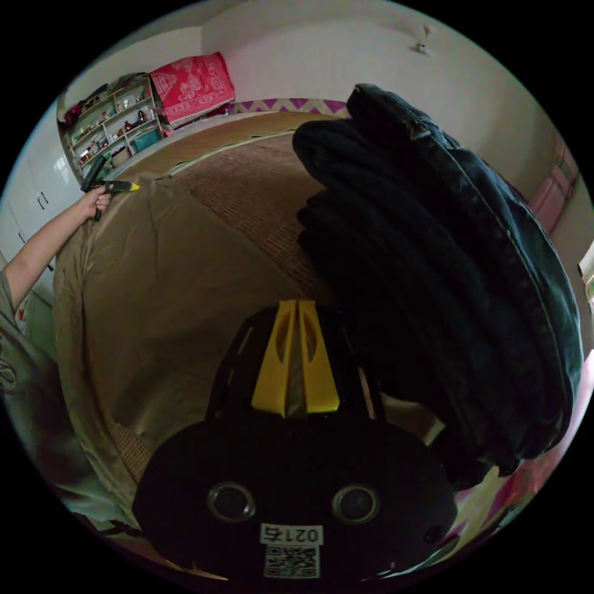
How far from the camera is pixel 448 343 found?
0.091m

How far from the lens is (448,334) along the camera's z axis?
0.294 ft

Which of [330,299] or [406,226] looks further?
[330,299]

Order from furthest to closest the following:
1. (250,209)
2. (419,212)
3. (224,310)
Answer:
1. (250,209)
2. (224,310)
3. (419,212)

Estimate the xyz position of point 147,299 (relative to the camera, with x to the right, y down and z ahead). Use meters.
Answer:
(-0.211, -0.003, 0.190)

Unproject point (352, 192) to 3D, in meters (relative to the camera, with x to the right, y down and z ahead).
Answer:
(0.038, -0.079, 0.109)

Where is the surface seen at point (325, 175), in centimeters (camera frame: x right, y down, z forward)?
(2.1, -9.9, 11.6)

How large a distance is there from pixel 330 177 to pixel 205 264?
18.5cm

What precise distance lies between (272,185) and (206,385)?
35.1 centimetres

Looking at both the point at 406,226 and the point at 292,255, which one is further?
the point at 292,255

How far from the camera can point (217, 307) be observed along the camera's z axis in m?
0.187

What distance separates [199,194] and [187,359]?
335 mm

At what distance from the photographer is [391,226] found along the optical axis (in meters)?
0.101

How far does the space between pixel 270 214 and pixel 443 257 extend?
247 mm

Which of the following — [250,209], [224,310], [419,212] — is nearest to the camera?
[419,212]

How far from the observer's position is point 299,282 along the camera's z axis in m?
0.201

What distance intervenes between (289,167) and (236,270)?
1.018 feet

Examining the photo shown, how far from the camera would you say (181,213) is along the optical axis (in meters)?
0.269

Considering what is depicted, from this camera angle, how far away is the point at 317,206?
0.169 metres

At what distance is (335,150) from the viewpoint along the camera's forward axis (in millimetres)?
100

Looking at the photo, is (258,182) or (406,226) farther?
(258,182)

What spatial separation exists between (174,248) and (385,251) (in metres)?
0.288

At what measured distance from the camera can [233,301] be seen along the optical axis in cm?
19.0
